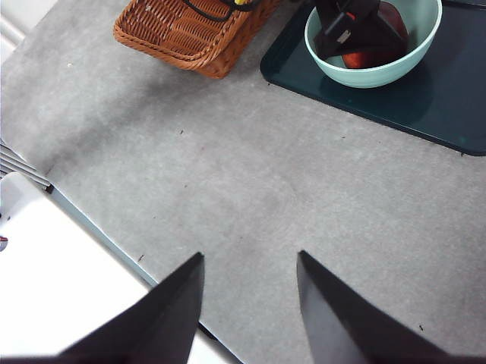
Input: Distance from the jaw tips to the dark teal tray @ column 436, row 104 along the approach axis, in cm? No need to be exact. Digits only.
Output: 22
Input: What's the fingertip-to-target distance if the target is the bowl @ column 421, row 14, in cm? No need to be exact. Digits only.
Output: 31
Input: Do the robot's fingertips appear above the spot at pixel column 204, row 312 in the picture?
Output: yes
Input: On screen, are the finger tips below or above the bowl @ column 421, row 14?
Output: below
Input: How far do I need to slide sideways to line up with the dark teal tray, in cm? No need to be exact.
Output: right: 17
